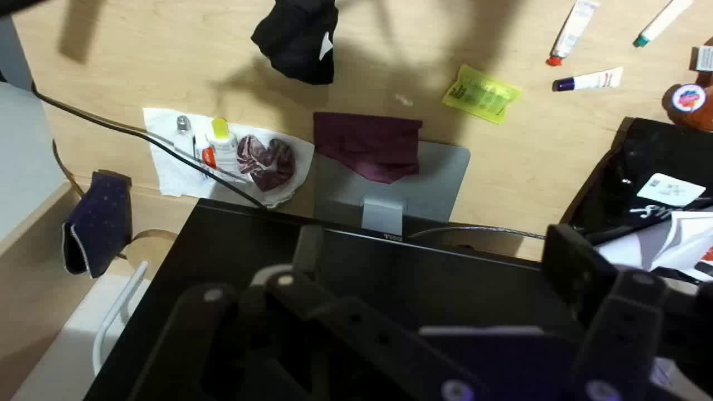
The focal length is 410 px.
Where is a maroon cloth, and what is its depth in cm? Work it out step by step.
Location: (370, 142)
Opposite edges: (315, 143), (416, 153)
Size in the image = √((416 - 315)² + (153 - 143)²) = 101 px
Physical size ≈ 16.4 cm
Depth = focal length × physical size / size in the image = 410 × 16.4 / 101 = 66.6 cm
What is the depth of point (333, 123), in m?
0.641
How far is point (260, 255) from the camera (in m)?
0.493
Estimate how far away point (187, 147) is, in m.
0.669
